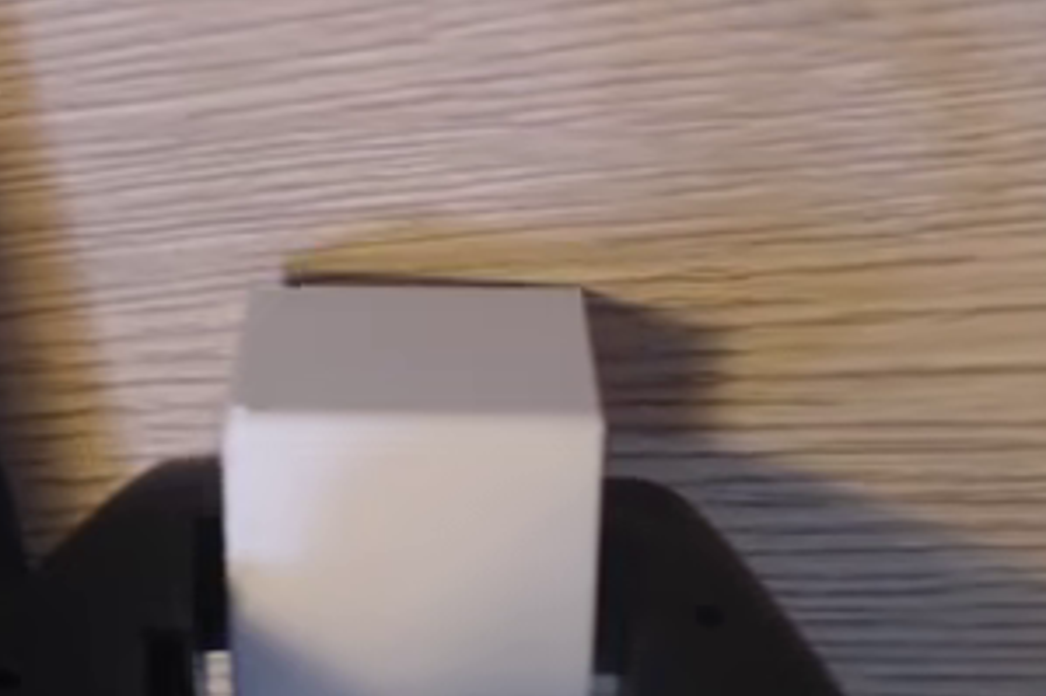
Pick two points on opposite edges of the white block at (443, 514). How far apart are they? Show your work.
Actual size ≈ 3.6 cm
Edge pixels: (222, 514), (599, 514)
Size in pixels = 599 − 222 = 377 px
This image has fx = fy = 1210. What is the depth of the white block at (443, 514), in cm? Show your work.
Depth = focal length × actual size / size in pixels = 1210 × 3.6 / 377 = 11.6 cm
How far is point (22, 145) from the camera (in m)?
0.148
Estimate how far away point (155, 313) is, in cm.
14.9
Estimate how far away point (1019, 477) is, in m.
0.131
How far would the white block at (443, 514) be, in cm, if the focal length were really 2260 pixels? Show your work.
Depth = focal length × actual size / size in pixels = 2260 × 3.6 / 377 = 21.6 cm
